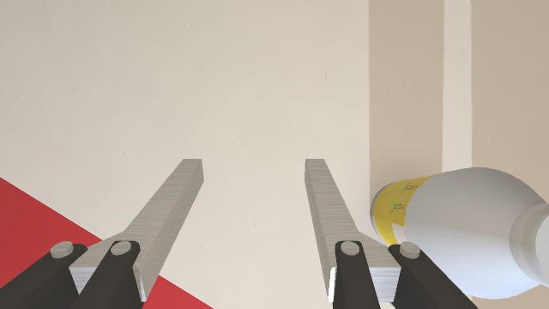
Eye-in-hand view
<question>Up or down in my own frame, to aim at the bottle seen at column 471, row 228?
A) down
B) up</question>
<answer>A) down</answer>
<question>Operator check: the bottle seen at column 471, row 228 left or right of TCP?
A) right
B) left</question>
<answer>A) right</answer>
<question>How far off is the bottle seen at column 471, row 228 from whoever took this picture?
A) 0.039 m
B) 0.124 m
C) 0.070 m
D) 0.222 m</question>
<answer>B) 0.124 m</answer>
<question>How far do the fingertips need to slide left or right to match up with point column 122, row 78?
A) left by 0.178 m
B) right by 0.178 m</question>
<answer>A) left by 0.178 m</answer>
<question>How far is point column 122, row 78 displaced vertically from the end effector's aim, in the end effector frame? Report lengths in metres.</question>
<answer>Up by 0.007 m</answer>
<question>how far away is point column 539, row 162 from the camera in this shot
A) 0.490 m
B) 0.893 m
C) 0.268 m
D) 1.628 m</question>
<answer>C) 0.268 m</answer>
